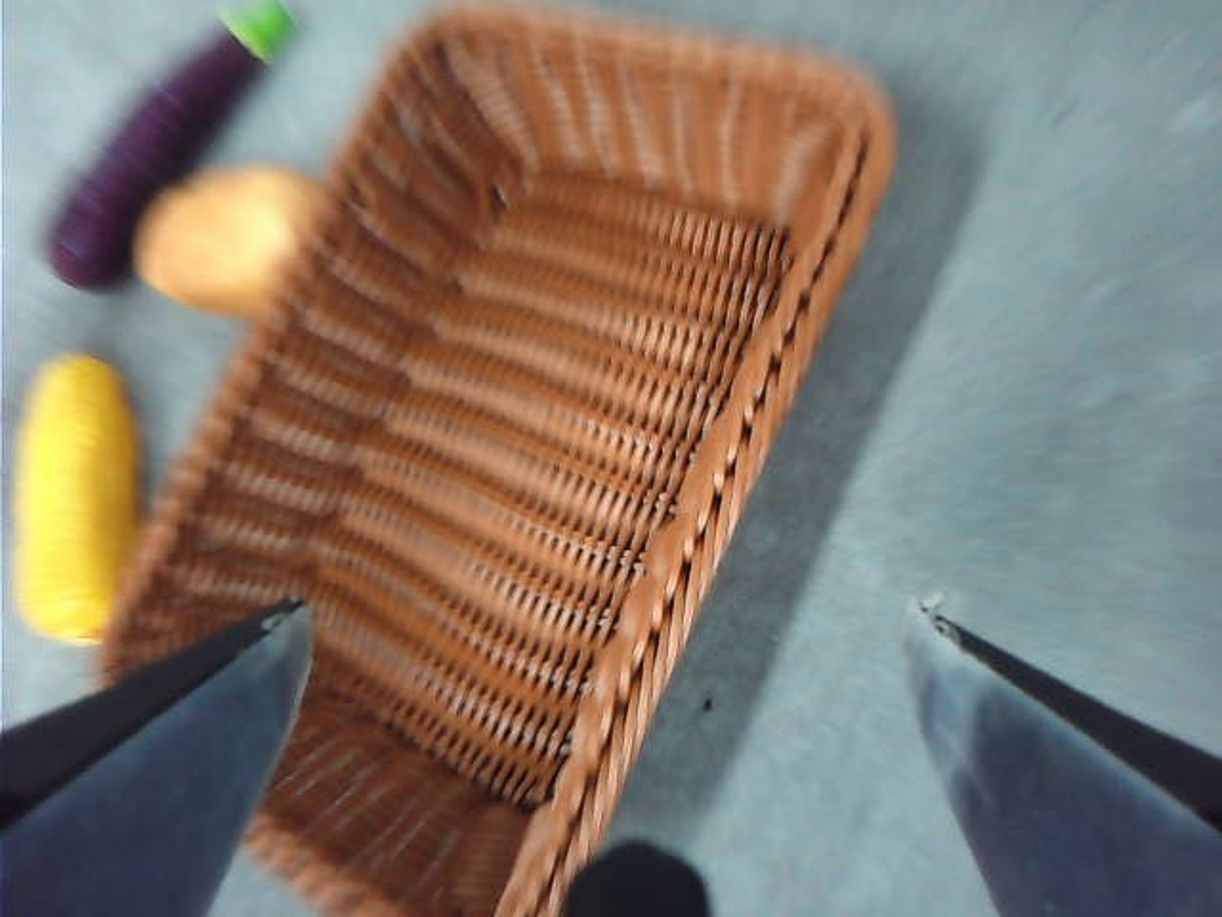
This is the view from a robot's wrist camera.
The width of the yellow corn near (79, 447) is 4.8 centimeters.
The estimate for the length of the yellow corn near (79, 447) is 13.0 centimeters.
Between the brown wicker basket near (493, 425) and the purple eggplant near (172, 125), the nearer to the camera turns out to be the brown wicker basket.
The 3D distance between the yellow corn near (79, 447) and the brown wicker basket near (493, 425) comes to 18.1 centimeters.
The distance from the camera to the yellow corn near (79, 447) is 36.3 centimeters.
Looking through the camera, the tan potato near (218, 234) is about 35.2 centimeters away.
